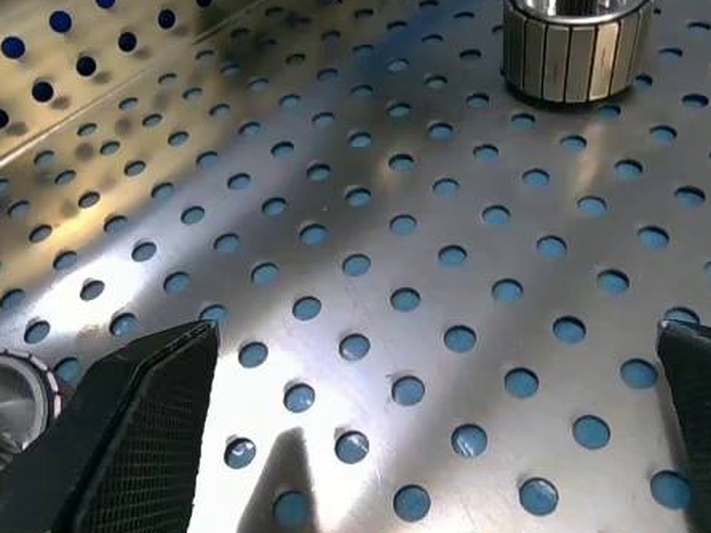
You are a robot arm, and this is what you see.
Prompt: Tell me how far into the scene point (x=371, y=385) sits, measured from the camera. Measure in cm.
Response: 12.3 cm

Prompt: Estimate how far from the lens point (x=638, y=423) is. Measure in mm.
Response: 109 mm

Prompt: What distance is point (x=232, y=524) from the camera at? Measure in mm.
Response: 110 mm

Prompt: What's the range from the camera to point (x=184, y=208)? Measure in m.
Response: 0.164 m

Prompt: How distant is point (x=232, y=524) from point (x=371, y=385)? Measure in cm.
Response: 3.5 cm

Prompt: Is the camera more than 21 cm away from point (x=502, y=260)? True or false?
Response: False

